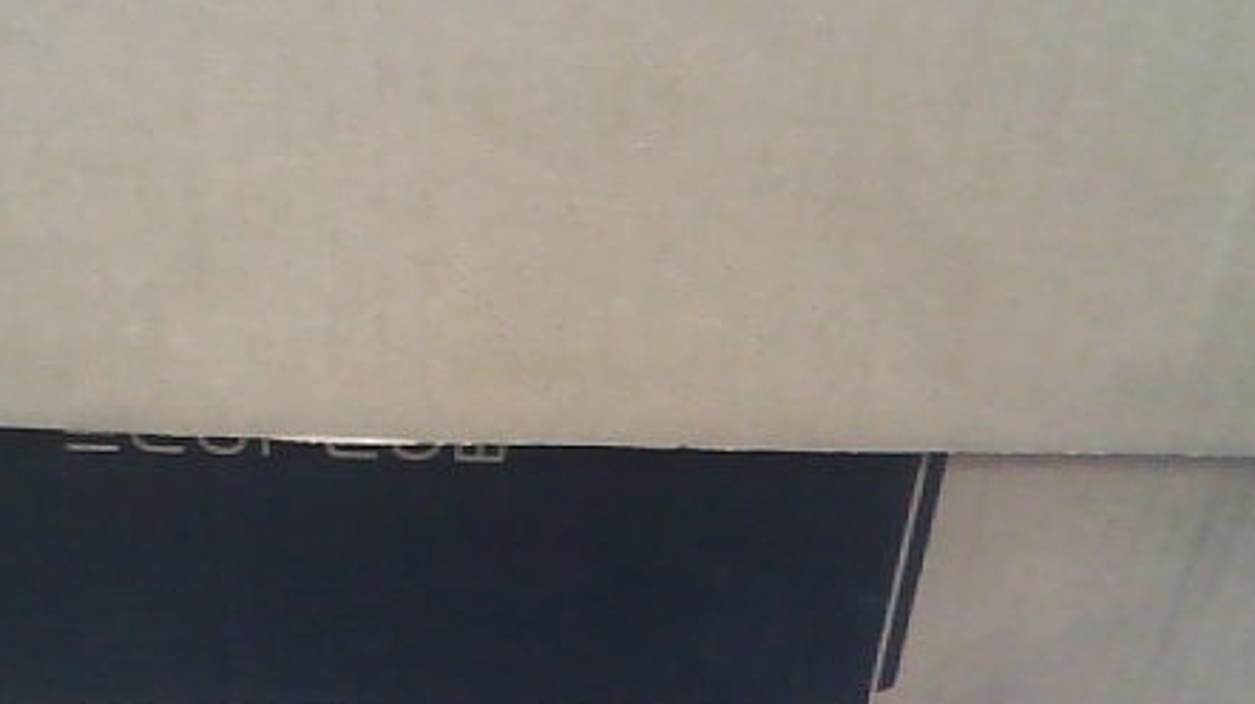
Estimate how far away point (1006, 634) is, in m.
0.291
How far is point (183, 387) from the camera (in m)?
0.242
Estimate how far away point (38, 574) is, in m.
0.281
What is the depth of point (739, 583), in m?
0.283
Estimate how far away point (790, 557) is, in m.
0.280
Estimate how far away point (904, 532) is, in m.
0.276
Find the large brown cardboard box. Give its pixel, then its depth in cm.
(415, 339), 24.0 cm
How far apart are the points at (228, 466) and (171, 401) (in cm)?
2.7
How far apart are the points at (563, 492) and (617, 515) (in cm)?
1.2
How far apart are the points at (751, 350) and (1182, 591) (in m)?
0.112
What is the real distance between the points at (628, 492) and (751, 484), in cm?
2.4
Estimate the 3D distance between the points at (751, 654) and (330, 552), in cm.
9.0
